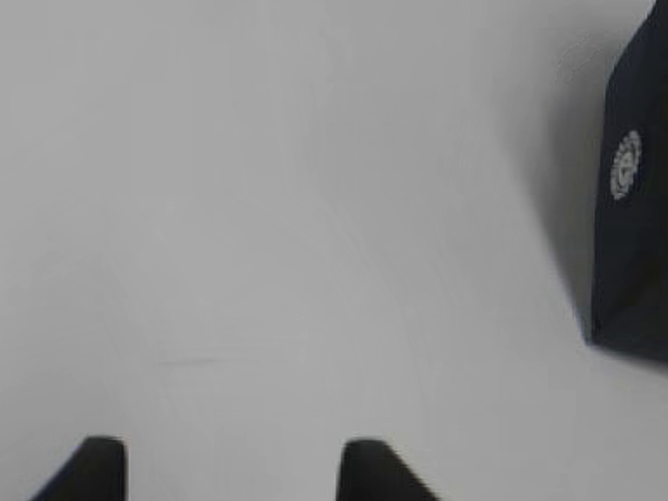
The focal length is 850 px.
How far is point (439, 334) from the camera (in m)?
0.422
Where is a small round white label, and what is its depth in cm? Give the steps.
Pixel: (627, 166)
Edge pixels: (616, 200), (634, 130)
Size in the image = sqrt((634 - 616)**2 + (200 - 130)**2) = 72 px
Actual size ~ 3.5 cm
Distance = focal length * actual size / size in the image = 850 * 3.5 / 72 = 41.3 cm
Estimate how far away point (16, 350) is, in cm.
41.6
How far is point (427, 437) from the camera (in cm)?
38.4
